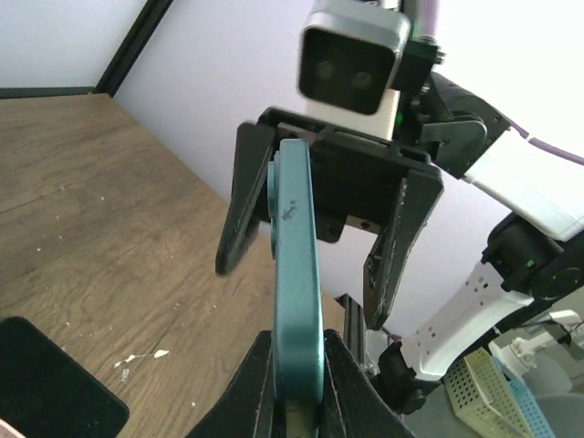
**Question:** Which is farther from the spot the photo was taken from, the spot at (x=539, y=42) or the spot at (x=78, y=378)? Use a full sentence.
**Answer:** Between the spot at (x=78, y=378) and the spot at (x=539, y=42), the one that lies farther from the camera is the spot at (x=539, y=42).

**Question:** Is the separation between the spot at (x=470, y=269) and the camera under 2000 mm? Write 1 for yes and 0 for no.
**Answer:** 1

**Question:** Give me the range from the camera to the spot at (x=297, y=303). Use a full sentence.
**Answer:** In this image, the depth of the spot at (x=297, y=303) is roughly 58 mm.

**Question:** Tell me the distance from the viewpoint to the spot at (x=51, y=159). Use a full sentence.
**Answer:** In this image, the depth of the spot at (x=51, y=159) is roughly 510 mm.

**Question:** Is the spot at (x=187, y=371) nearer than 540 mm to the camera or not? Write 1 for yes and 0 for no.
**Answer:** 1

